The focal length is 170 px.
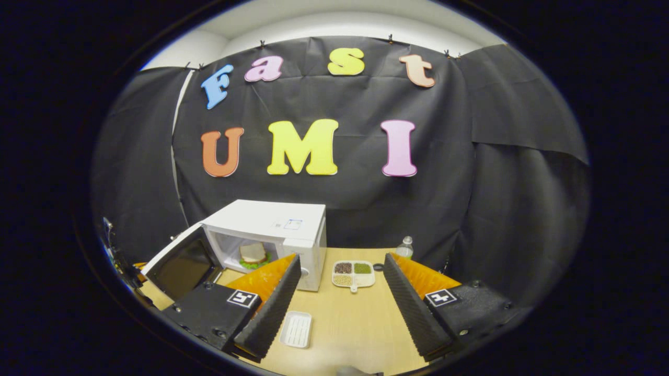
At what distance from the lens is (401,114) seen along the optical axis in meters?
0.68

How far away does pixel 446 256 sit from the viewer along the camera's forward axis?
2.691 feet

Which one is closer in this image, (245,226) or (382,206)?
(245,226)

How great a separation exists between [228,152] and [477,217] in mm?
1409

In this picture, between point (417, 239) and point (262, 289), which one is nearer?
point (262, 289)

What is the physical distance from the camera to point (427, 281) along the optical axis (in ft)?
0.28

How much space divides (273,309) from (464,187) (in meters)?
0.97

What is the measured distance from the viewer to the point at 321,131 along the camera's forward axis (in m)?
0.76

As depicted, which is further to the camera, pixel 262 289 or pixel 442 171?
pixel 442 171

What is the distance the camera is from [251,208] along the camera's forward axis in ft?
1.99

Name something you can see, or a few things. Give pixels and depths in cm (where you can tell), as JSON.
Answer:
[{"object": "light wooden tabletop", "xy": [350, 324]}, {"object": "pale wall", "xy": [334, 23]}, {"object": "sandwich", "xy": [253, 254], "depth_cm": 55.4}, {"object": "open microwave", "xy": [272, 237], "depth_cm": 41.9}]

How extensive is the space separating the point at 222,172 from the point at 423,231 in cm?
119.0

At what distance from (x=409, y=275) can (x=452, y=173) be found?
82.7 centimetres

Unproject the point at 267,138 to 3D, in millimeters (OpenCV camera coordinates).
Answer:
(-351, -312, 762)

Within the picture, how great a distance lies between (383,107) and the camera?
69.1cm

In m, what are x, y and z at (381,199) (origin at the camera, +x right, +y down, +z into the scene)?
(0.219, 0.037, 0.780)

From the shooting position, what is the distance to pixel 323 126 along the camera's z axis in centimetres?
74.9

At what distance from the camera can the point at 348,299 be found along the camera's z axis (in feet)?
1.46
